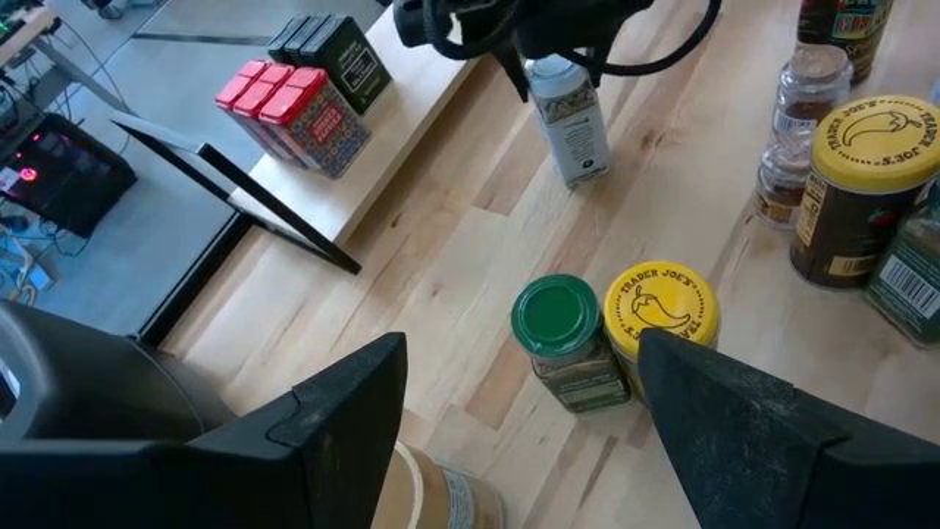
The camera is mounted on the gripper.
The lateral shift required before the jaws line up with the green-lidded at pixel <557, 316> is 1.2 in to the right.
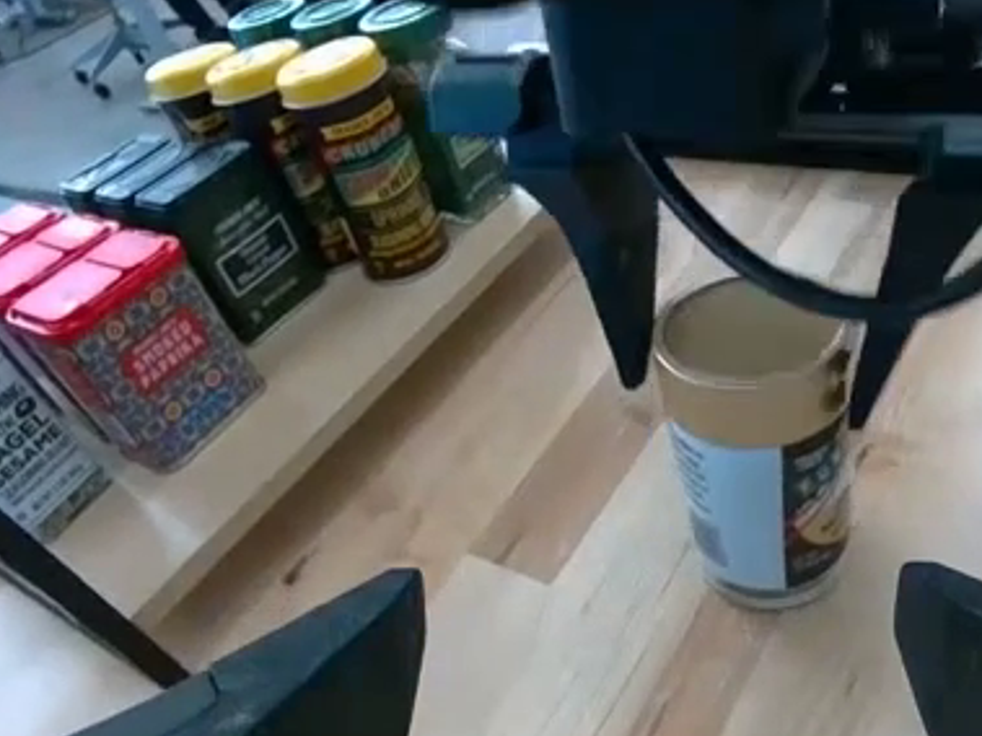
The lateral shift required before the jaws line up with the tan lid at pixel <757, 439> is 1.7 in to the right.
